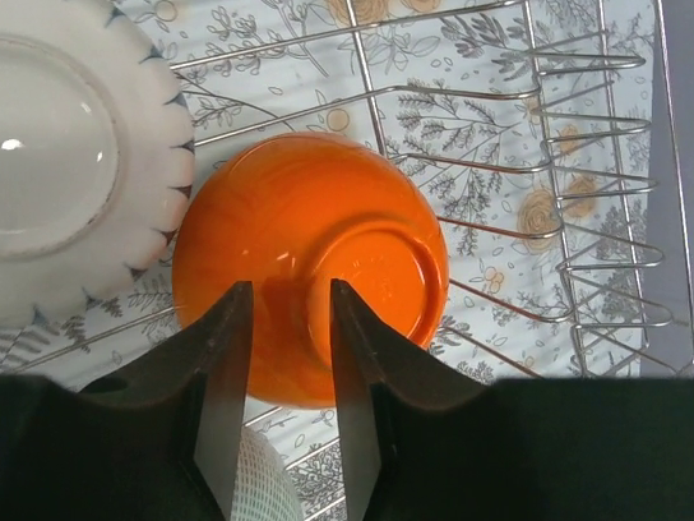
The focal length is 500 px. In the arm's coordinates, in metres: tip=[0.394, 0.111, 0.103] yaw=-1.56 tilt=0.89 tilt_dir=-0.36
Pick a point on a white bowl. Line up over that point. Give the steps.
White bowl: at (41, 125)
Going straight down, the gripper lands at: (286, 290)
Gap right in the picture: about -0.066 m
Gap up in the picture: about 0.046 m
Picture right, in the arm's axes = (cos(yaw), sin(yaw)) = (cos(-1.56), sin(-1.56)) = (0.011, -1.000)
Picture up, in the arm's axes = (-sin(yaw), cos(yaw)) = (1.000, 0.011)
Move = gap right * picture right + gap up * picture up = -0.066 * (0.011, -1.000) + 0.046 * (1.000, 0.011) = (0.045, 0.067) m
Goal = tip + move = (0.394, 0.111) + (0.045, 0.067) = (0.439, 0.178) m
Distance to move = sqrt(0.045^2 + 0.067^2) = 0.081 m
Already lined up (within 0.02 m)? 0.081 >= 0.02, so no
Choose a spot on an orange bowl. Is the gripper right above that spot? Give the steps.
Orange bowl: at (308, 210)
Going straight down, the gripper lands at: (286, 290)
Gap right in the picture: about 0.008 m
Gap up in the picture: about 0.024 m
Picture right, in the arm's axes = (cos(yaw), sin(yaw)) = (cos(-1.56), sin(-1.56)) = (0.011, -1.000)
Picture up, in the arm's axes = (-sin(yaw), cos(yaw)) = (1.000, 0.011)
Move = gap right * picture right + gap up * picture up = 0.008 * (0.011, -1.000) + 0.024 * (1.000, 0.011) = (0.024, -0.008) m
Goal = tip + move = (0.394, 0.111) + (0.024, -0.008) = (0.418, 0.103) m
Distance to move = sqrt(0.024^2 + (-0.008)^2) = 0.025 m
Lined up (within 0.02 m)? 0.025 >= 0.02, so no
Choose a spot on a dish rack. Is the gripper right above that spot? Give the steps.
Dish rack: at (610, 279)
Going straight down, the gripper lands at: (286, 290)
Gap right in the picture: about 0.285 m
Gap up in the picture: about -0.030 m, ignoring height (the point only appears above the landing spot because of the viewpoint)
Picture right, in the arm's axes = (cos(yaw), sin(yaw)) = (cos(-1.56), sin(-1.56)) = (0.011, -1.000)
Picture up, in the arm's axes = (-sin(yaw), cos(yaw)) = (1.000, 0.011)
Move = gap right * picture right + gap up * picture up = 0.285 * (0.011, -1.000) + (-0.030) * (1.000, 0.011) = (-0.027, -0.285) m
Goal = tip + move = (0.394, 0.111) + (-0.027, -0.285) = (0.367, -0.174) m
Distance to move = sqrt((-0.027)^2 + (-0.285)^2) = 0.286 m
Lined up (within 0.02 m)? 0.286 >= 0.02, so no
